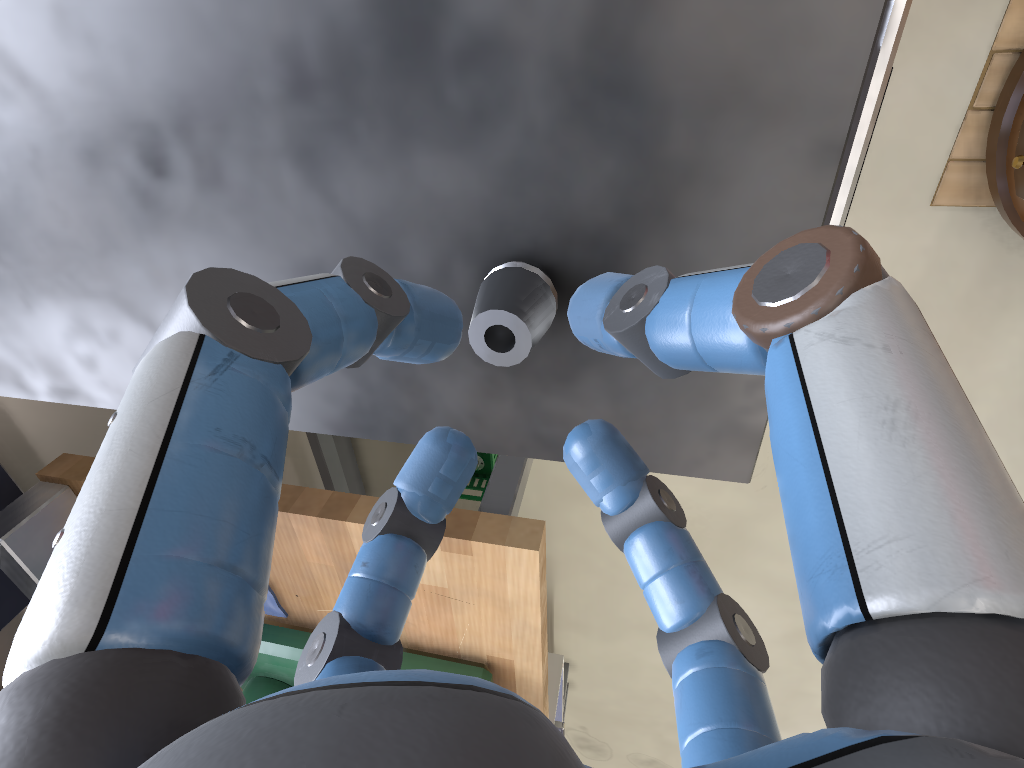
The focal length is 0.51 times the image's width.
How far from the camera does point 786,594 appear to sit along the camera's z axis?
1.785 metres

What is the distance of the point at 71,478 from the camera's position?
0.742m

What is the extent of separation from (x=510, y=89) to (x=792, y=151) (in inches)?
3.80

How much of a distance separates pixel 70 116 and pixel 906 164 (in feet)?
4.226

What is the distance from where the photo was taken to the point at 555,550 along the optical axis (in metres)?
1.920

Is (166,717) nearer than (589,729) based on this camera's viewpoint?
Yes

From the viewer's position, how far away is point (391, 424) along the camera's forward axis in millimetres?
288

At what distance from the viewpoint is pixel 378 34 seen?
0.184 m

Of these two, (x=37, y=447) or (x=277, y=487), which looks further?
(x=37, y=447)

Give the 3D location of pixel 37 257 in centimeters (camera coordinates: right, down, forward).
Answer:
(-24.5, -6.5, 27.7)

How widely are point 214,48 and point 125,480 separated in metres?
0.204

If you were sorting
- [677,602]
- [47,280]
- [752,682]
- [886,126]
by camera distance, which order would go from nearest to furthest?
[752,682]
[677,602]
[47,280]
[886,126]

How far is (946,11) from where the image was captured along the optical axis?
90.3 cm

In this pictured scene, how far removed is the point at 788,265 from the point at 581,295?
0.064 metres

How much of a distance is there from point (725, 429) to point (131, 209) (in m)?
0.291

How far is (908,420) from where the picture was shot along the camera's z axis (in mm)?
61

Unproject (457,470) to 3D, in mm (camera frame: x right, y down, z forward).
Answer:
(-18, 28, 174)

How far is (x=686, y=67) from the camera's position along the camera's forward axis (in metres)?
0.170

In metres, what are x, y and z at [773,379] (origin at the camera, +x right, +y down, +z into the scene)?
(0.038, -0.001, 0.079)

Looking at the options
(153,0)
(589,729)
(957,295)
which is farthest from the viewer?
(589,729)

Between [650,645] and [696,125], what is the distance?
229.4 cm

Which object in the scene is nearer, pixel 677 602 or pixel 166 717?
pixel 166 717

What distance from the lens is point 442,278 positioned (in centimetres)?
23.2
